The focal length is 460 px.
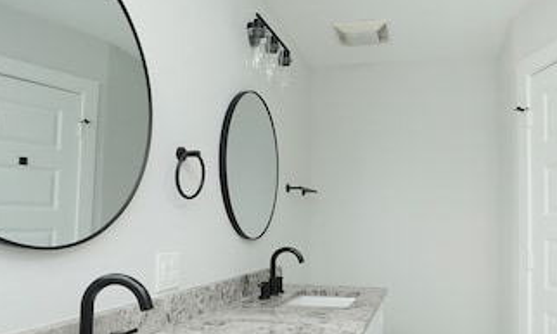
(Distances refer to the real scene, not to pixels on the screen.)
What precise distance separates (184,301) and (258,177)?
87cm

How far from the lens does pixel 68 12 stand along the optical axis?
1.17m

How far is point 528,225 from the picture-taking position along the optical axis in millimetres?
2273

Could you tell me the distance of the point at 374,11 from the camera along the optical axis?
2.57 meters

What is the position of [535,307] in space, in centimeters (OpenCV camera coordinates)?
(133, 72, 218)

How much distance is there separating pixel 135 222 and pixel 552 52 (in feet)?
6.62

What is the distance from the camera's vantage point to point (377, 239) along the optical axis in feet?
10.6

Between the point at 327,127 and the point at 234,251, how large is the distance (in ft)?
5.50

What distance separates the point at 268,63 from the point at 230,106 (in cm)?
41

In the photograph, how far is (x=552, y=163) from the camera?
2118 millimetres

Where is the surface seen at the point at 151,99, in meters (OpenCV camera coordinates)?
(-0.37, -0.19, 1.45)

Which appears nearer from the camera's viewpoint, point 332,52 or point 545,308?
point 545,308

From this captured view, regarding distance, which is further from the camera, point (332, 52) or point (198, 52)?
point (332, 52)

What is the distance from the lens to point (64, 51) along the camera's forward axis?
115 centimetres

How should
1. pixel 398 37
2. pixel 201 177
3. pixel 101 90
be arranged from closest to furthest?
1. pixel 101 90
2. pixel 201 177
3. pixel 398 37

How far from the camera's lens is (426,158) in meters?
3.18

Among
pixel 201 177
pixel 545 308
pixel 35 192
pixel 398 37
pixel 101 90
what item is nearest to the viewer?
pixel 35 192

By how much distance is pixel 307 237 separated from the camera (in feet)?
10.7

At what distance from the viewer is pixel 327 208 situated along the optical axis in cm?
335

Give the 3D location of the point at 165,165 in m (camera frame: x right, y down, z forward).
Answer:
(-0.35, 0.00, 1.52)

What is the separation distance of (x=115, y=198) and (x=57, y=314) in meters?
0.32

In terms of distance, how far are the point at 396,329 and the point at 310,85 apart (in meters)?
1.89

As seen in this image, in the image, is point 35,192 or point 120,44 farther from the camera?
point 120,44
